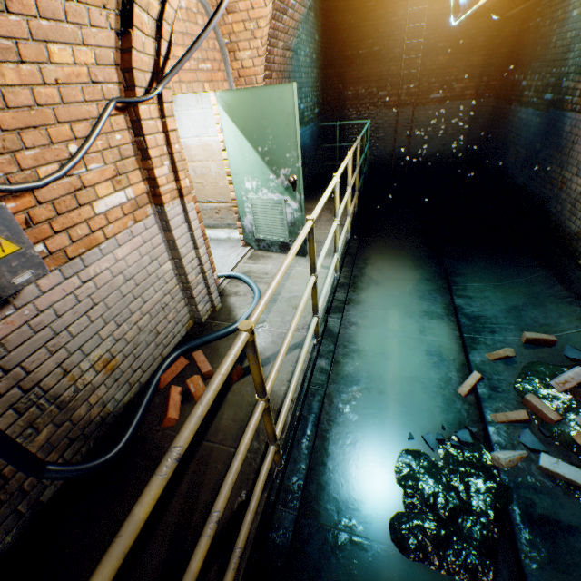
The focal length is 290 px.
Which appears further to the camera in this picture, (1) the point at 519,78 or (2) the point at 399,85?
(2) the point at 399,85

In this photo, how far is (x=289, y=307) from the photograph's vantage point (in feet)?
11.1

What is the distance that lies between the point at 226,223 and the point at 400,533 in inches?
179

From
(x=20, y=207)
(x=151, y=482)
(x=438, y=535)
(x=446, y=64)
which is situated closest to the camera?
(x=151, y=482)

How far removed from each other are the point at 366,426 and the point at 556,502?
5.14ft

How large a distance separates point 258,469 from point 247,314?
160 centimetres

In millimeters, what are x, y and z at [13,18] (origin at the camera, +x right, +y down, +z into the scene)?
(-1298, -1272, 1359)

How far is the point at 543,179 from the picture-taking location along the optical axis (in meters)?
5.13

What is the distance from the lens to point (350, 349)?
406cm

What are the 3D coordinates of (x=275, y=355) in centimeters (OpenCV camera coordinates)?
(-14, 62, 279)

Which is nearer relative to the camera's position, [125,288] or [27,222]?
[27,222]

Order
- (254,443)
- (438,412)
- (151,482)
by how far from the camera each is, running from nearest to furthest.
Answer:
(151,482) → (254,443) → (438,412)

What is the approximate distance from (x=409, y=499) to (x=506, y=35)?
10079 mm

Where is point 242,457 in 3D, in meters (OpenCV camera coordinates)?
(-0.22, 0.76, 1.33)

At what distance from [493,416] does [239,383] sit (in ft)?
8.54

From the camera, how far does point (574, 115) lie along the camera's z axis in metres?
4.39

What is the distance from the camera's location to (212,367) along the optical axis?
2.73 meters

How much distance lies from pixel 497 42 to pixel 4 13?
9.99 m

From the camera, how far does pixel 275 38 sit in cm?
405

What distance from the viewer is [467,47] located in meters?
7.50

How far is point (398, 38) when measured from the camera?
7762 millimetres

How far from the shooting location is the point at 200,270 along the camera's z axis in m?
3.12

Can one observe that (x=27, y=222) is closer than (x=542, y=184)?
Yes
